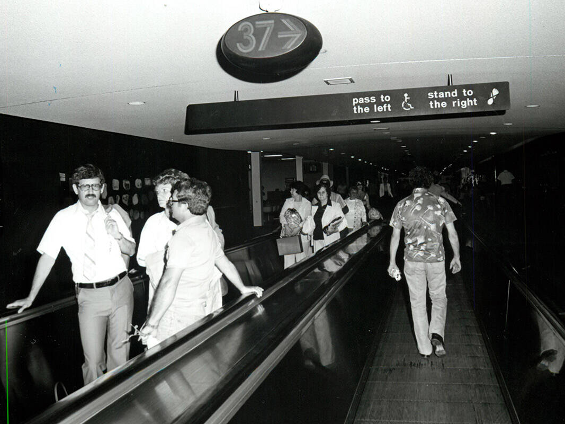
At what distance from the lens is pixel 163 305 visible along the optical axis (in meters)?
2.75

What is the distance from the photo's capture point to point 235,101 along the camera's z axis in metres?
5.01

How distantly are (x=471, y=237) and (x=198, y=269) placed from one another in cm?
643

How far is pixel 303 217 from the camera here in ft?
24.4

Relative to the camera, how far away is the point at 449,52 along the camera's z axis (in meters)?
3.89

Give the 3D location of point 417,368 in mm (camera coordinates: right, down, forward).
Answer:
(1233, 1424, 4643)

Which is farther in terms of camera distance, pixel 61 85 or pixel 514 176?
pixel 514 176

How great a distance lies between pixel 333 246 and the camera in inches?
232

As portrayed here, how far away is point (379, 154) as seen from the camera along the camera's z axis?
18.4 meters

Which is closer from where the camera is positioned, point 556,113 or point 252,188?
point 556,113

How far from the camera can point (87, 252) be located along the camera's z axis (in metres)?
3.61

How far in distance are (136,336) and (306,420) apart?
110 inches

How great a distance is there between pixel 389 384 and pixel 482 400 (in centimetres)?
75

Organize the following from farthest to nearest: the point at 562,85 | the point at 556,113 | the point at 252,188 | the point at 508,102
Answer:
the point at 252,188 → the point at 556,113 → the point at 562,85 → the point at 508,102

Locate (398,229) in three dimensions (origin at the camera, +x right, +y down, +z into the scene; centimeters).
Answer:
(112, 16, 488)

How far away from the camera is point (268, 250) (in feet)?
28.8

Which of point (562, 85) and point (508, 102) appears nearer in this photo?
point (508, 102)

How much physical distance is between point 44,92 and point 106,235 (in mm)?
2034

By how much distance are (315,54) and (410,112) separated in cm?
163

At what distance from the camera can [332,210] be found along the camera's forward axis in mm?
7039

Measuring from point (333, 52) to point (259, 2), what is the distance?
116 centimetres

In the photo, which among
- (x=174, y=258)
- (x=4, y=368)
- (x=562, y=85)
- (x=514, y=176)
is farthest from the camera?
(x=514, y=176)

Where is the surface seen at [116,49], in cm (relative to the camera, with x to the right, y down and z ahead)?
(-114, -112, 349)
